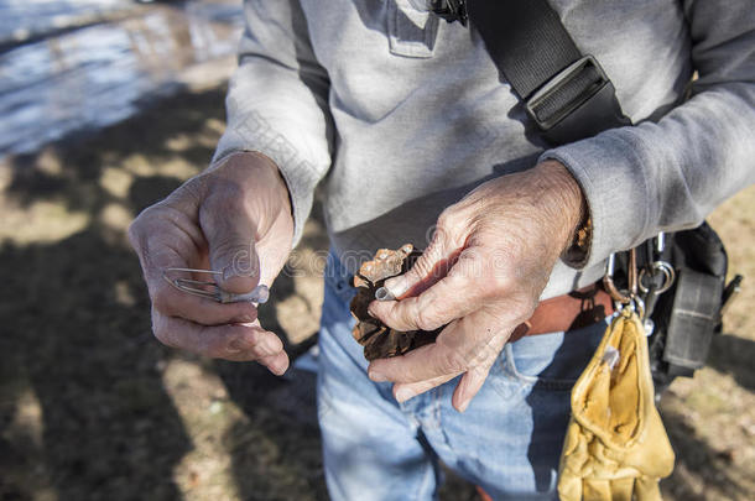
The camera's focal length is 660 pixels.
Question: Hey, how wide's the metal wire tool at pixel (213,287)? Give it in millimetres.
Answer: 18 mm

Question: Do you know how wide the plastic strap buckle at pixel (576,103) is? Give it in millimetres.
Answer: 60 mm

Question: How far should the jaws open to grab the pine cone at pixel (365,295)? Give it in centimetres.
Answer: 6.3 cm

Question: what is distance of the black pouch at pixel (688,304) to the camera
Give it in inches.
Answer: 20.8 in

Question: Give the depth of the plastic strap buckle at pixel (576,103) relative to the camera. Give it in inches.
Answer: 17.8 in

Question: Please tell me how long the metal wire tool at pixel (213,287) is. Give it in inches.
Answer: 2.7 in

